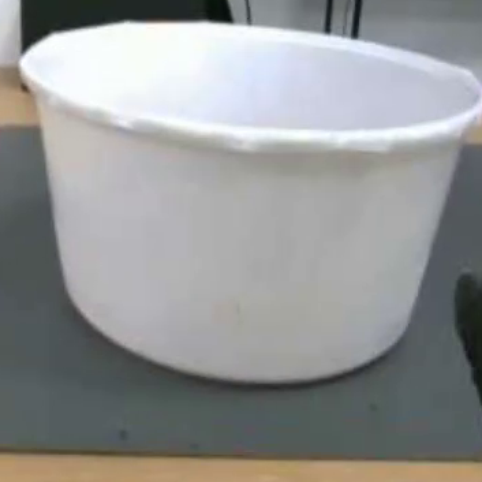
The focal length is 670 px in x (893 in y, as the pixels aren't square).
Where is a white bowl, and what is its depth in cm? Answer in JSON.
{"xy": [249, 176], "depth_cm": 25.2}
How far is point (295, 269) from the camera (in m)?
0.270
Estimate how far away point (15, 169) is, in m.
0.526
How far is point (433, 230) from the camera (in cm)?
30.5
